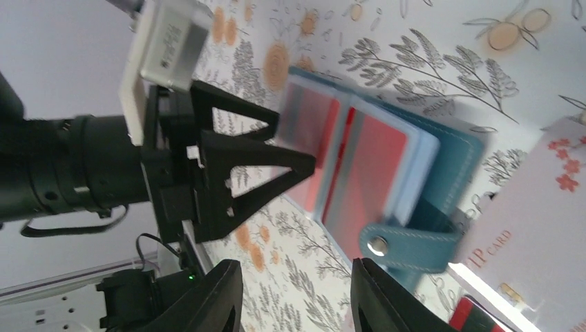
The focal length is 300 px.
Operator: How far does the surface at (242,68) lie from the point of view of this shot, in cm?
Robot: 31.4 cm
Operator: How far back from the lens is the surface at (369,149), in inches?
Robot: 6.5 in
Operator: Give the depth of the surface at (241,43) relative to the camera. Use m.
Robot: 0.313 m
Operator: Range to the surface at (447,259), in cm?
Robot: 14.1 cm
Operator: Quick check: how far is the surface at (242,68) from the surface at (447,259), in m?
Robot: 0.262 m
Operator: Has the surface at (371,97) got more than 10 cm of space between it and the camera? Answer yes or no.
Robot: yes
